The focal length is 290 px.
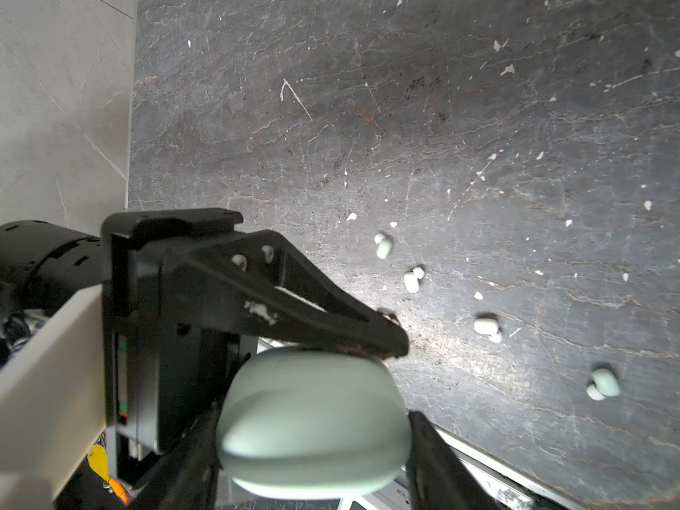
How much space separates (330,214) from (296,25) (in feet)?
0.754

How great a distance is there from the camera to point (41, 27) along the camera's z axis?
1.464 feet

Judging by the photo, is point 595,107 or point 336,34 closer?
point 595,107

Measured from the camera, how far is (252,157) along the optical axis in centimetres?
42.2

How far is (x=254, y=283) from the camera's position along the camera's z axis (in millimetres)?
92

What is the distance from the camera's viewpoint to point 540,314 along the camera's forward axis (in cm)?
30.0

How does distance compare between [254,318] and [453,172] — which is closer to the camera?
[254,318]

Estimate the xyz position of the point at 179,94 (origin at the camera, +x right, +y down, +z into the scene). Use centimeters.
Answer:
(-27.0, -25.3, 47.1)

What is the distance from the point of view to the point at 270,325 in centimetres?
8.8

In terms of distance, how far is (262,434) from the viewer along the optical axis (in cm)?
7.8

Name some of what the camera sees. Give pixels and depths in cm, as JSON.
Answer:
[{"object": "mint bud", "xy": [383, 248], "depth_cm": 34.4}, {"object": "mint green charging case", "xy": [311, 425], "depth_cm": 7.9}]

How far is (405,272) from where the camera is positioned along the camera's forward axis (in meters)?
0.348

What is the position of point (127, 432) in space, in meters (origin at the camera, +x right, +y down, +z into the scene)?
(-0.077, 0.060, 0.098)

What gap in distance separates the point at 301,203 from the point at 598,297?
0.321 metres

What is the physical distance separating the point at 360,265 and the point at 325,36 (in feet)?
0.871

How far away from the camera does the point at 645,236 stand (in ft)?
0.876

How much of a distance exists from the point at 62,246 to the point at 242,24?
0.411 m

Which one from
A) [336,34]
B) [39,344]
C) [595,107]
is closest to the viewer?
[39,344]
